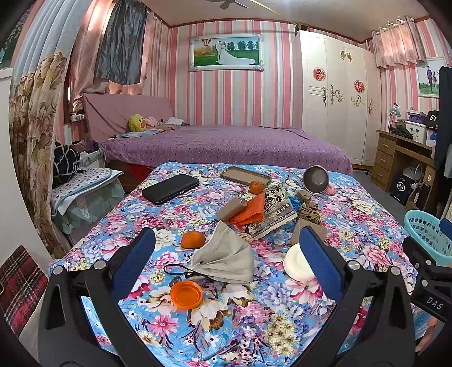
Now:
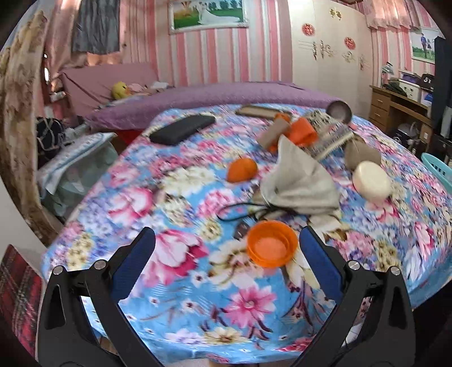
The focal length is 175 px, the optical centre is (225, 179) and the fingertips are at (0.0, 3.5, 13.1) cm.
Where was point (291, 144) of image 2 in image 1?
[227, 227]
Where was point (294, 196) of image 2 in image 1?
[212, 268]
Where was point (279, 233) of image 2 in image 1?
[194, 290]
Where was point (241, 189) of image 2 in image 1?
[184, 254]
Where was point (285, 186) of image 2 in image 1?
[210, 260]
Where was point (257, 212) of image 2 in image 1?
[187, 273]
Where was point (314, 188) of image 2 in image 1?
[232, 264]
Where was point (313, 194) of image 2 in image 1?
[228, 269]
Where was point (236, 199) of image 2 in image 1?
[180, 261]
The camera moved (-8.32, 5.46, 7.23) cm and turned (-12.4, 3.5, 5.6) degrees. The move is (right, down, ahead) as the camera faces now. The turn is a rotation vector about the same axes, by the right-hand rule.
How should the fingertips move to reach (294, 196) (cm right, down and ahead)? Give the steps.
In image 1: (212, 268)
Lens distortion: small
Corrected for the turn = (212, 268) rotated by (12.4, -3.5, -5.6) degrees = (209, 226)
Disparity in x = 209 - 294 = -85 px
Pixels from centre = 209 - 225 = -16 px
Depth = (focal length * move right - pixels from centre * move ahead) / disparity = (175 * (-8.32) - (-16) * 7.23) / (-85) = (-1456 - (-115.68)) / (-85) = -1340.32 / (-85) = 15.8 cm
Right of the camera ≈ 6.6 cm
Down from the camera ≈ 1.6 cm
Offset = (right, down, depth) - fingertips = (6.6, 1.6, 15.8) - (0.0, 3.5, 13.1) = (6.6, -1.9, 2.7) cm
Between the fingers? no
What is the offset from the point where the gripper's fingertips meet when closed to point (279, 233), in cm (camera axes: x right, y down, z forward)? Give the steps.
In image 1: (194, 290)
Lens distortion: too large to triangulate
Depth ≈ 13.6 cm
Right of the camera ≈ 4.5 cm
Down from the camera ≈ 4.4 cm
Offset = (right, down, depth) - fingertips = (4.5, 4.4, 13.6) - (0.0, 3.5, 13.1) = (4.5, 0.9, 0.5) cm
Between the fingers? maybe
